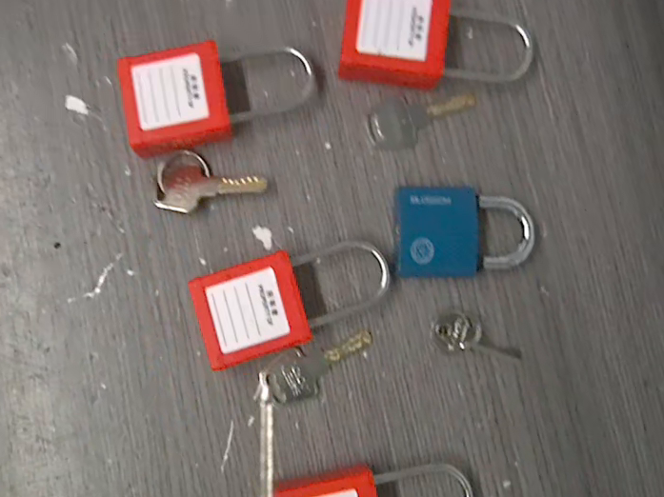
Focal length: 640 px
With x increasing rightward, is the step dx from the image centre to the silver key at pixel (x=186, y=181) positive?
no
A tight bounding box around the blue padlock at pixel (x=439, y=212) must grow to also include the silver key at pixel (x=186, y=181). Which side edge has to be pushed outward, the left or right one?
left
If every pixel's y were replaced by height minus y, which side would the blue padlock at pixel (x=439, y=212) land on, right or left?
right
